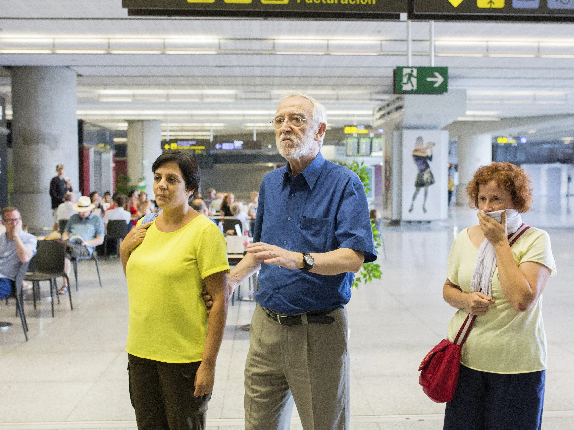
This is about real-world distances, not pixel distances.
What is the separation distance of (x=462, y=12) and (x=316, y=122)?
2.25m

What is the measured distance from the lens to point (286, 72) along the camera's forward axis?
1455cm

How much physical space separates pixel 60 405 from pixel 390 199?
15.8 meters

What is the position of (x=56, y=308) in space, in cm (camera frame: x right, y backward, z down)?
(-263, -635, 107)

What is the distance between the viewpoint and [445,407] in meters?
2.46

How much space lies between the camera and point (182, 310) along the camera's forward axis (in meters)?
2.03

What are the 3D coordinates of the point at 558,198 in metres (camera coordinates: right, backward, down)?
(19.65, -39.11, -1.19)

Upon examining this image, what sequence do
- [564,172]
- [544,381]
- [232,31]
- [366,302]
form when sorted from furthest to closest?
[564,172], [232,31], [366,302], [544,381]

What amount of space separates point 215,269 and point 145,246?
299 mm

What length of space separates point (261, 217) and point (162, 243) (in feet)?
1.34

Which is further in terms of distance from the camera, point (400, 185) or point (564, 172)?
point (564, 172)

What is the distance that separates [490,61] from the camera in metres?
12.9

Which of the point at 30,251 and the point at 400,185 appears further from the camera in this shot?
the point at 400,185

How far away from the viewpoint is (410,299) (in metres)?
6.53

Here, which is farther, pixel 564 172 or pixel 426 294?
pixel 564 172

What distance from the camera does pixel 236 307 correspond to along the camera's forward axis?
6.36 meters

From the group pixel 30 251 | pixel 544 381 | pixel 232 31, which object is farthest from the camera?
pixel 232 31

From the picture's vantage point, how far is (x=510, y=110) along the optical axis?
75.6ft

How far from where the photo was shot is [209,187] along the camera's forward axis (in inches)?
1518

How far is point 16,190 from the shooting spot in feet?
43.6

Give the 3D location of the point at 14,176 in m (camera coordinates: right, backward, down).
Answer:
(-6.53, -13.34, -0.93)

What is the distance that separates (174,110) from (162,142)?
25.2 ft

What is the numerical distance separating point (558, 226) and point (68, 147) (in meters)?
13.8
